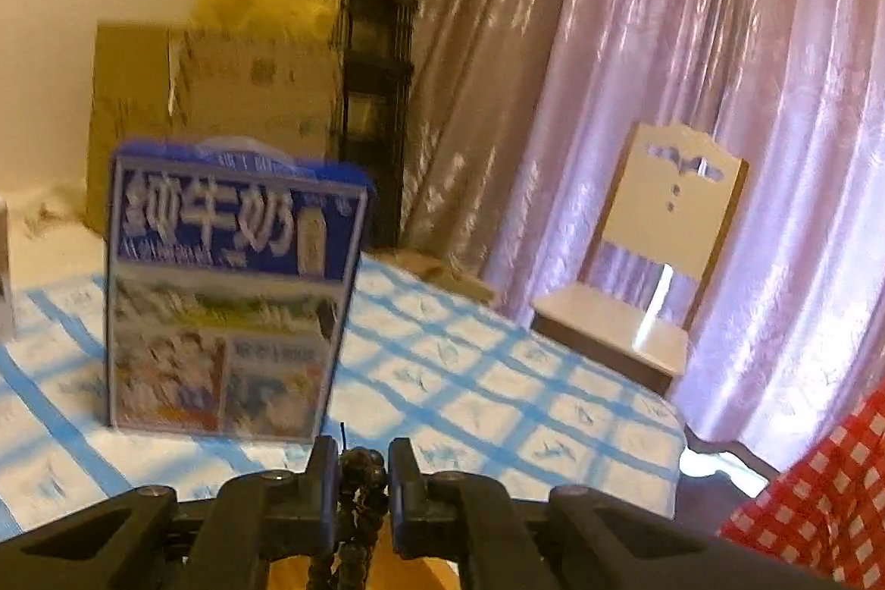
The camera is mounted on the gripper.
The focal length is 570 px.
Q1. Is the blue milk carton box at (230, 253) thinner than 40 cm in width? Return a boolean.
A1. True

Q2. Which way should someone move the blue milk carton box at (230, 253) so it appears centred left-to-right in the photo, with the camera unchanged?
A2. right

